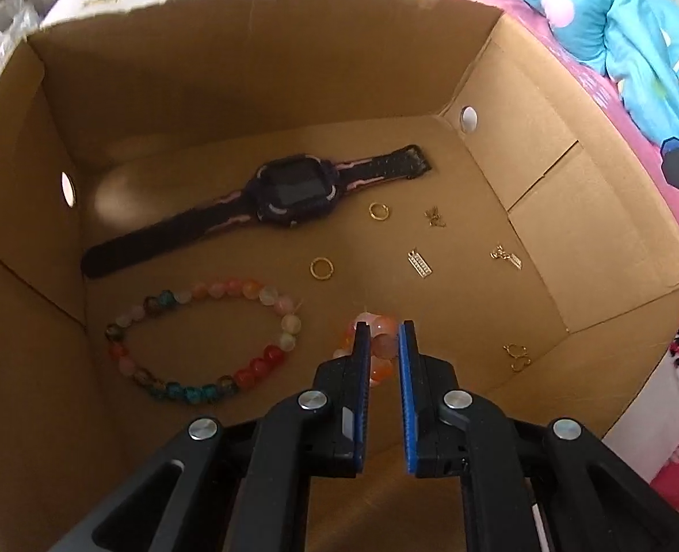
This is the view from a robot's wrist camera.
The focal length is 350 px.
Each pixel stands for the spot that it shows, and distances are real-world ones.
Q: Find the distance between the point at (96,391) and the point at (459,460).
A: ~16.7 cm
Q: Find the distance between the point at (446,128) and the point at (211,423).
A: ~27.8 cm
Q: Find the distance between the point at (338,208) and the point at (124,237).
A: ~13.1 cm
